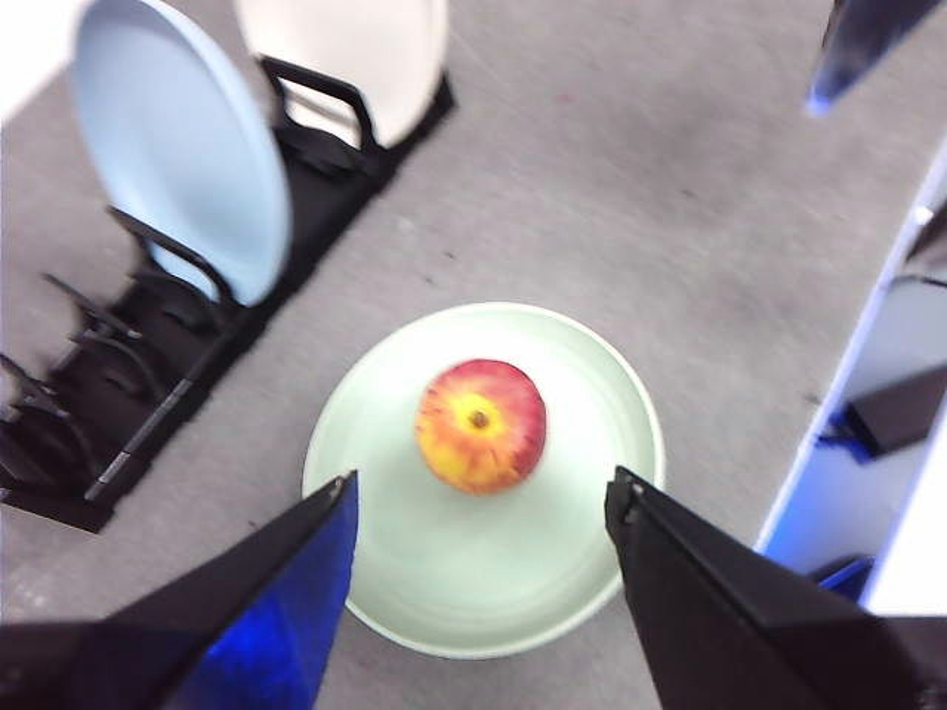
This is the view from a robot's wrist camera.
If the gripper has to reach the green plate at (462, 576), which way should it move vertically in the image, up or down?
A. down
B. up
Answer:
A
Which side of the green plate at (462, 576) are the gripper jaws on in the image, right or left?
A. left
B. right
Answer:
B
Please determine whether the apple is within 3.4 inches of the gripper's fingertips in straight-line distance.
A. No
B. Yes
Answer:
A
